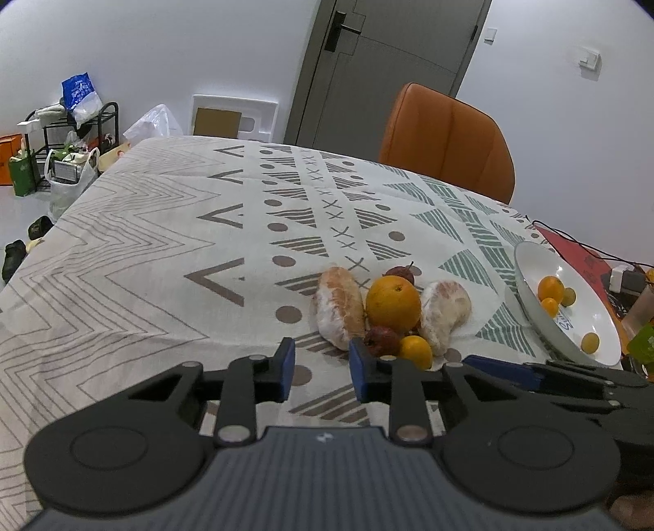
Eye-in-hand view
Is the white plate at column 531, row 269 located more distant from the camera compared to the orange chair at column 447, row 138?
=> nope
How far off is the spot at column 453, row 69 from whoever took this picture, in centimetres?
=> 133.4
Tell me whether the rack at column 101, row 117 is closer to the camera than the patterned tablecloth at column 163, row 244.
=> nope
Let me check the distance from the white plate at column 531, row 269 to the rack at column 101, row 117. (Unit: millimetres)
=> 1779
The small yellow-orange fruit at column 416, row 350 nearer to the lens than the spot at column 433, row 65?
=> yep
